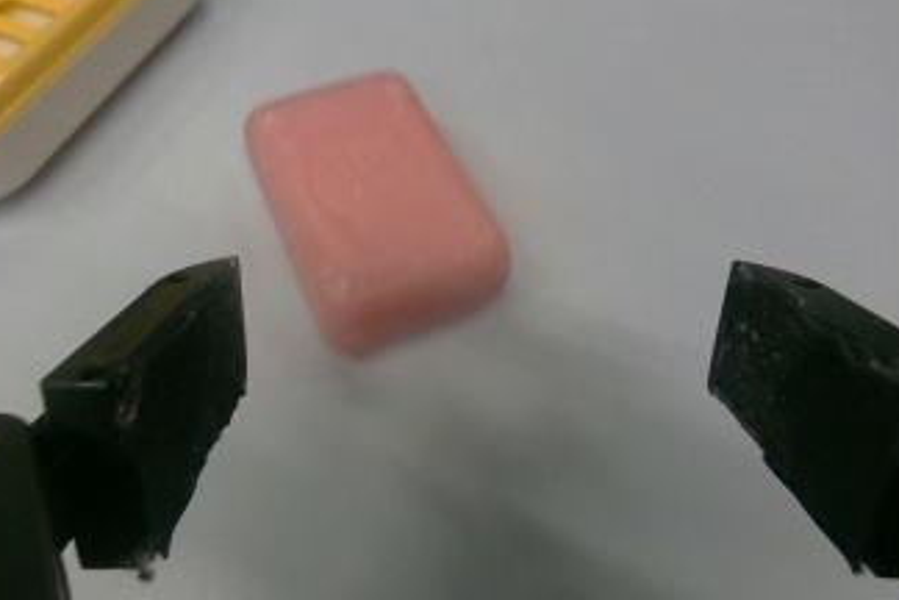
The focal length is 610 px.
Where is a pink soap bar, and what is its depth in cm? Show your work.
Pixel: (392, 234)
Edges: (286, 241), (461, 169)
Size in pixels = √((461 - 286)² + (241 - 169)²) = 189 px
Real size ≈ 5.0 cm
Depth = focal length × real size / size in pixels = 610 × 5.0 / 189 = 16.1 cm
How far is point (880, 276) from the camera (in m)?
0.186
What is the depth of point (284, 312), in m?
0.173
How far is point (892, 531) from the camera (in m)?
0.065
